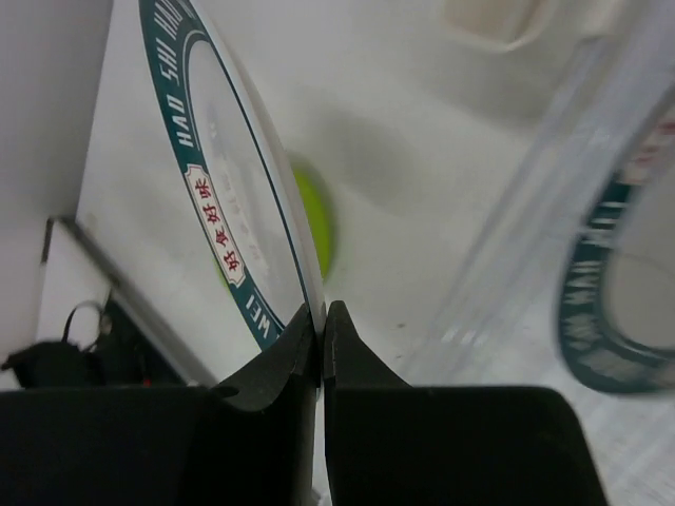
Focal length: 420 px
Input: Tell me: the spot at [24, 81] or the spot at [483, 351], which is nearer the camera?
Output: spot at [483, 351]
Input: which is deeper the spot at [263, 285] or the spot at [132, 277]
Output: spot at [132, 277]
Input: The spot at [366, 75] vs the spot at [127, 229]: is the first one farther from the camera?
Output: no
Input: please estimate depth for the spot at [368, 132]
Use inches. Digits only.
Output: 13.3
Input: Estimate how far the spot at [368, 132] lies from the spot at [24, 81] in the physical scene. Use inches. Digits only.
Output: 21.0
